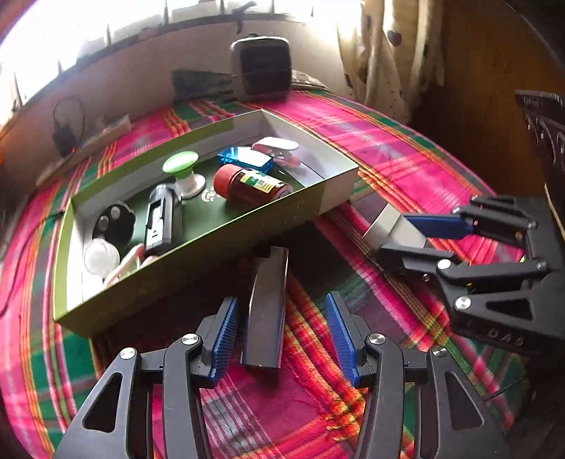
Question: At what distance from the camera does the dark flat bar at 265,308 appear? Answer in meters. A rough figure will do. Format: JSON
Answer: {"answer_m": 0.11}

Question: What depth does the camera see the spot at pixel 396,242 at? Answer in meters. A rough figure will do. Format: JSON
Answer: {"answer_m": 0.13}

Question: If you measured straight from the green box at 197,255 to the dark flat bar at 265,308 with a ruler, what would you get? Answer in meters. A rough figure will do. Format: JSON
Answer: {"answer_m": 0.05}

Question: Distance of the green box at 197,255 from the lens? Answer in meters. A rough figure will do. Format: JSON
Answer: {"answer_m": 0.11}

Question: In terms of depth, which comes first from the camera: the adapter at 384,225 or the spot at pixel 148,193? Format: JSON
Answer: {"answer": "adapter at 384,225"}

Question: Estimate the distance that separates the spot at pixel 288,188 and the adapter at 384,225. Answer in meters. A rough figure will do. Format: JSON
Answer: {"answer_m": 0.07}

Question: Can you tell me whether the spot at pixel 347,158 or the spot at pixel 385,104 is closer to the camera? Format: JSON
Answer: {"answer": "spot at pixel 347,158"}

